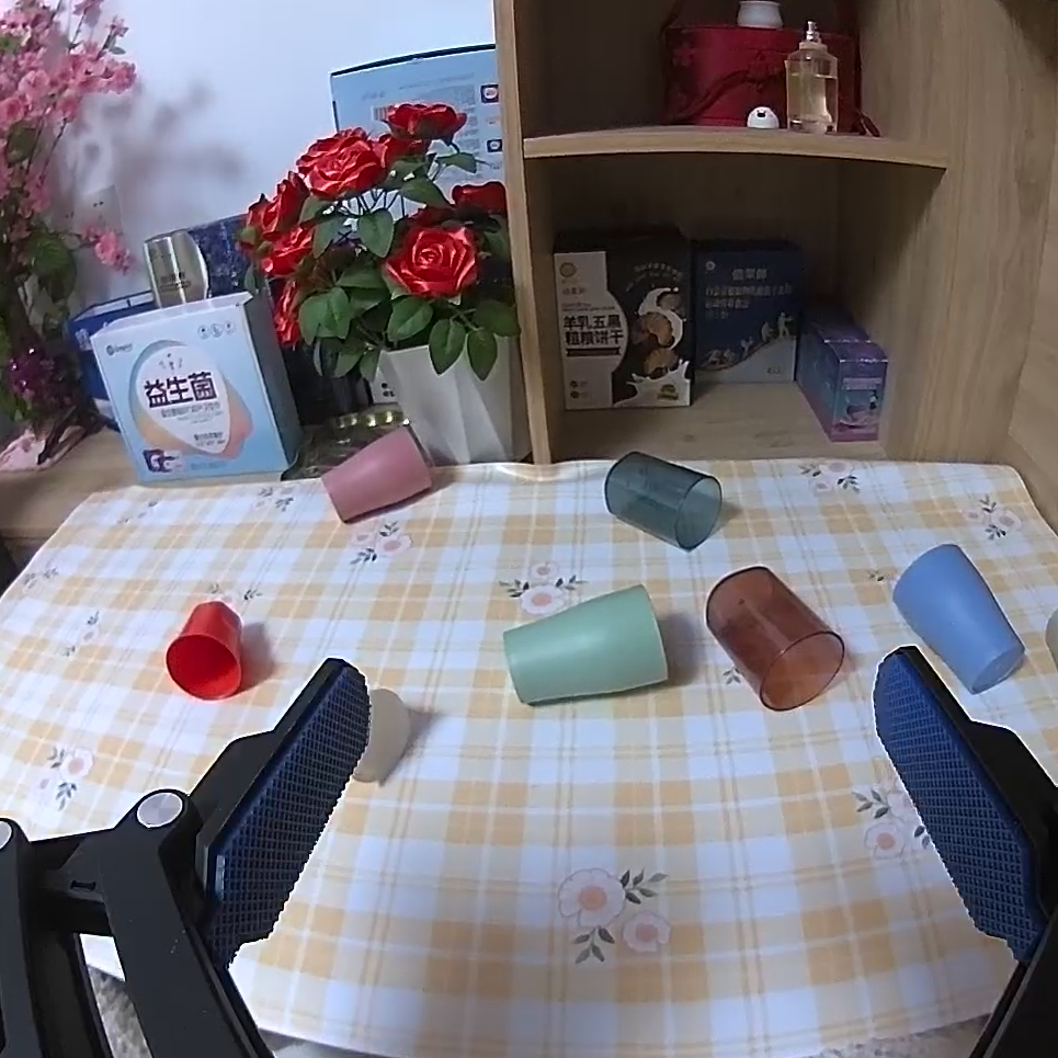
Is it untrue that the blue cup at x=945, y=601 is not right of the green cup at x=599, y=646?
yes

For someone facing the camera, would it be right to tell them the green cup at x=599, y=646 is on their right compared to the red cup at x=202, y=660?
no

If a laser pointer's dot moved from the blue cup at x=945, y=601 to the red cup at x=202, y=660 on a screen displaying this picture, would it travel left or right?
left

